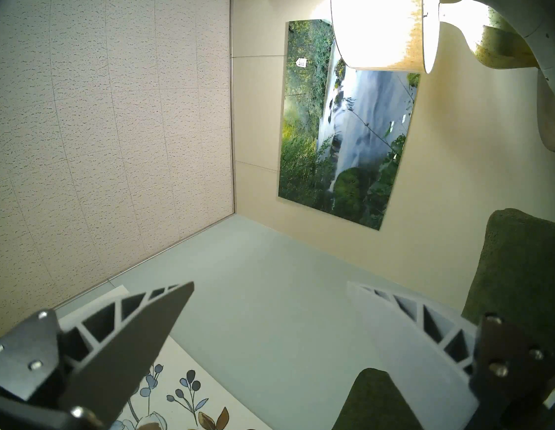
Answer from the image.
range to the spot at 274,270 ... 1.63 meters
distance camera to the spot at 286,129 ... 1.65 meters
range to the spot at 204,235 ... 1.92 meters
